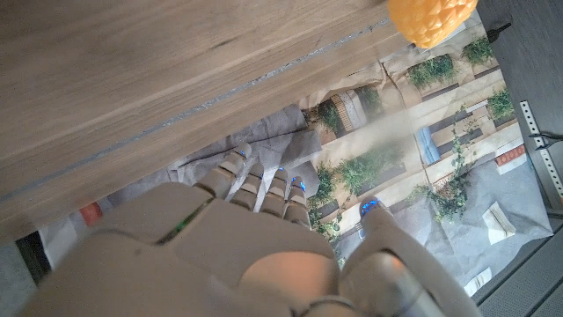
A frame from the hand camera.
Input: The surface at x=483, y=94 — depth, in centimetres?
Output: 77.2 centimetres
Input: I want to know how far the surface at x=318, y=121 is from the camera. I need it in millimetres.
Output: 642 millimetres
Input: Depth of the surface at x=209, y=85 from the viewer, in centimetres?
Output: 28.2 centimetres
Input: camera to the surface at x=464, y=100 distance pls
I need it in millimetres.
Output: 760 millimetres
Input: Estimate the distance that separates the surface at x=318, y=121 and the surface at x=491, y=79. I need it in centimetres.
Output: 74.3 centimetres
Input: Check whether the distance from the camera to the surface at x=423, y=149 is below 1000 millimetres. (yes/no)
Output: Yes
